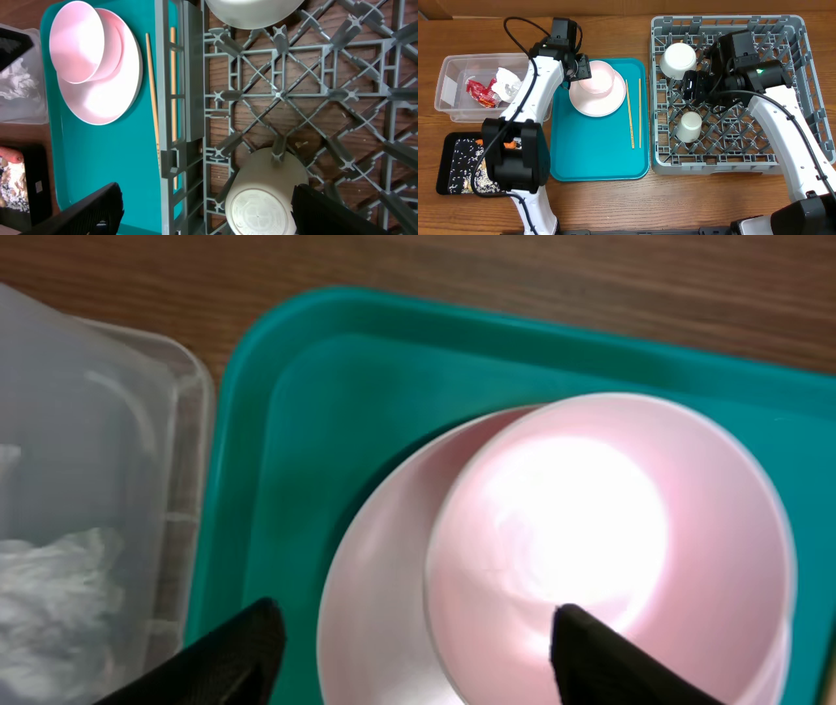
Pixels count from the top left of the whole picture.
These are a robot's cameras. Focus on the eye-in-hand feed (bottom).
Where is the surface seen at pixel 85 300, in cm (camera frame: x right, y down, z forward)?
(-14.0, -7.2, 17.6)

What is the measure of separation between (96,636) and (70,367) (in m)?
0.109

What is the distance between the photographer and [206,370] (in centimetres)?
17.6

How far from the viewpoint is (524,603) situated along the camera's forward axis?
18.3 centimetres

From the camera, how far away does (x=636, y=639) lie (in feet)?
0.605

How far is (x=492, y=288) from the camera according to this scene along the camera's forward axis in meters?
0.181

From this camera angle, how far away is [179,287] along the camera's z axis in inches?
6.98

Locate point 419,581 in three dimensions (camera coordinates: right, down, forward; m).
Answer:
(0.000, 0.047, 0.182)

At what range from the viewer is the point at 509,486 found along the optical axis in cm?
17.8

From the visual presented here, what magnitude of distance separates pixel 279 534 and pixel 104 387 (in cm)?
9.2

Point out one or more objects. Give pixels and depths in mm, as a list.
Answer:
- pale pink round bowl (614, 535): 183 mm

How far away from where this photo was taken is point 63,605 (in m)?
0.162

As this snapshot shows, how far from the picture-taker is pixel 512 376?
0.181m

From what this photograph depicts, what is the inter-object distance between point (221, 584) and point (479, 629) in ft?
0.356

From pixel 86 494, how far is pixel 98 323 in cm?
7.1

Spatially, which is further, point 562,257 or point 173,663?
point 562,257
